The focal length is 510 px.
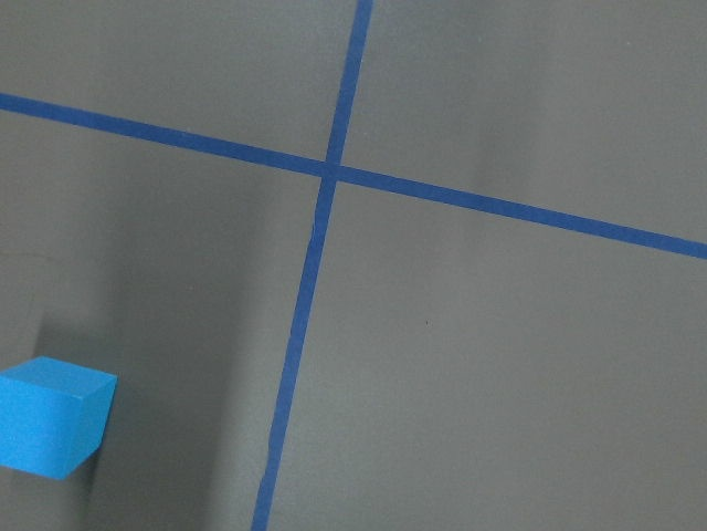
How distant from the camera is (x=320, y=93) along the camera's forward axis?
1.090 ft

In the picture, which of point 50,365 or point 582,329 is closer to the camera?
point 50,365

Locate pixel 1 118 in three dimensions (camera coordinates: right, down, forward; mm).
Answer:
(-222, -91, 320)

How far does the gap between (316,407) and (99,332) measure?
14.9 centimetres

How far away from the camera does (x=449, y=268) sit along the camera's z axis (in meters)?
0.343

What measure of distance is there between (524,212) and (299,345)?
0.175m

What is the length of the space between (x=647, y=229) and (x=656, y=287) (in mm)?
41

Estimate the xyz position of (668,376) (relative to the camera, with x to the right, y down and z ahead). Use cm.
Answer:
(22.1, 7.9, 35.7)

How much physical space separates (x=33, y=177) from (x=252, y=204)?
138mm

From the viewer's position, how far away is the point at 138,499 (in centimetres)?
33.5

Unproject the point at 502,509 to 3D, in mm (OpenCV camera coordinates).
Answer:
(103, 170, 352)

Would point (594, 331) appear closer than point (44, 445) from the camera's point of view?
No

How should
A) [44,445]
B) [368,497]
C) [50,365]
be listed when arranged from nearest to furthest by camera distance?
[44,445]
[50,365]
[368,497]

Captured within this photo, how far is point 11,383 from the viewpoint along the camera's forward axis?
0.274 metres

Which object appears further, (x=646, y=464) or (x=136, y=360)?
(x=646, y=464)

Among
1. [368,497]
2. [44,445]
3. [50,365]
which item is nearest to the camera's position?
[44,445]

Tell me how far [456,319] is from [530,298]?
2.09 inches

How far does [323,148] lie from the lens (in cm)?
33.4

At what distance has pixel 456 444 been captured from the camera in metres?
0.348

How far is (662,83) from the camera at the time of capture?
347mm

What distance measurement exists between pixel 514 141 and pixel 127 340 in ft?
0.941

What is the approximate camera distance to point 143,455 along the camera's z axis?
1.097 feet

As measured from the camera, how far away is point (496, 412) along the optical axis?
0.349 metres
